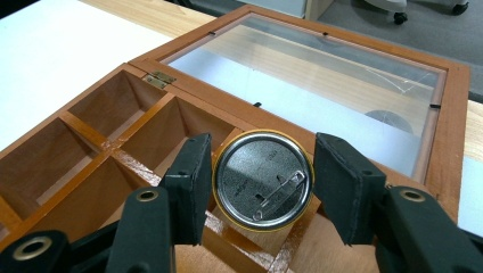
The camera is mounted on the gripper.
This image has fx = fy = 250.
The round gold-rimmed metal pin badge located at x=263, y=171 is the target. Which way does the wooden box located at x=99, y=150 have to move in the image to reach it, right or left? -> right
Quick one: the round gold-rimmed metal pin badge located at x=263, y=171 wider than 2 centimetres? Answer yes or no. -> yes
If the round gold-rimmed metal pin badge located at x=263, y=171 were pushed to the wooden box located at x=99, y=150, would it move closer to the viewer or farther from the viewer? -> farther
